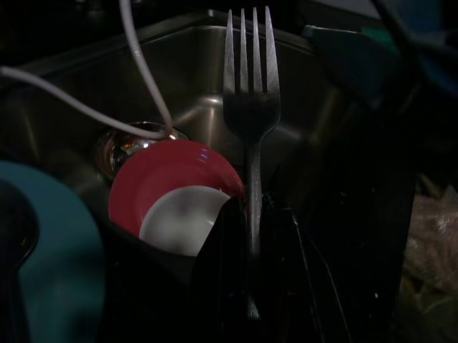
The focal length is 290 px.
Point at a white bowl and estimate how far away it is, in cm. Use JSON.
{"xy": [177, 224], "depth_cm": 40.5}
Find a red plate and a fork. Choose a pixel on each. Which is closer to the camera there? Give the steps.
Red plate: at (164, 167), depth ≈ 45.2 cm
Fork: at (252, 110), depth ≈ 12.1 cm
Comparison: 12.1 < 45.2
Closer: fork
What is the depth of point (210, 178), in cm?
47.2
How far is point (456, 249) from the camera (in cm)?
74.5
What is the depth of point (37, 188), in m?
0.213
